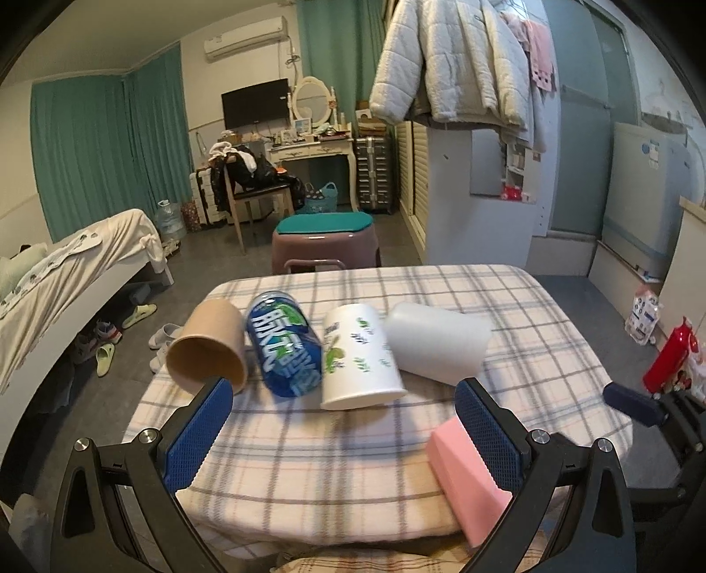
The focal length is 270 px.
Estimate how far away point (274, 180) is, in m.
1.660
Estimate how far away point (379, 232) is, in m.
1.989
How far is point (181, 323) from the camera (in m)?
1.243
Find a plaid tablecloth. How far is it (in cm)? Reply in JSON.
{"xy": [361, 449], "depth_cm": 20.9}
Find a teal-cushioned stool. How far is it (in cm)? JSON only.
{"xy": [324, 243], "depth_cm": 75.4}
